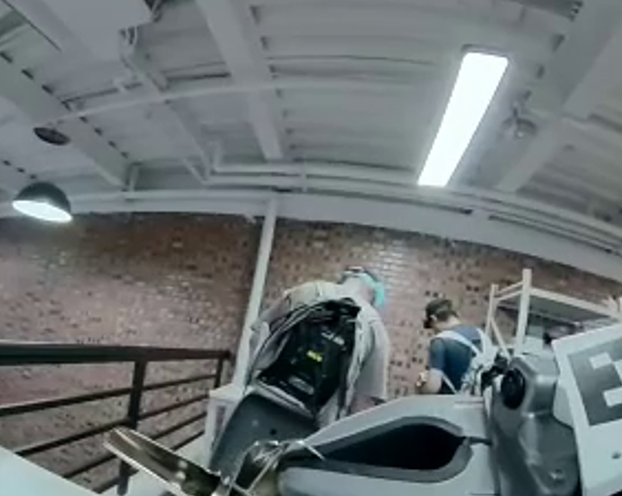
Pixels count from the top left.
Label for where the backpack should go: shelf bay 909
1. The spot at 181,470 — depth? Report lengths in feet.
Close to 0.4 ft.
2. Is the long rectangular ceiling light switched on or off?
The long ceiling light is switched on.
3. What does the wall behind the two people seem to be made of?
It seems to be made of brick.
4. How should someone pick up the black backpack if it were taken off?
Lift it by its straps.
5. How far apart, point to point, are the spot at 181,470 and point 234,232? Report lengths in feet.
The distance is about 10.9 ft.
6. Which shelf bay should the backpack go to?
The backpack should go to shelf bay 909.
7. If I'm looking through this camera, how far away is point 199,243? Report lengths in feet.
Around 11.0 ft.
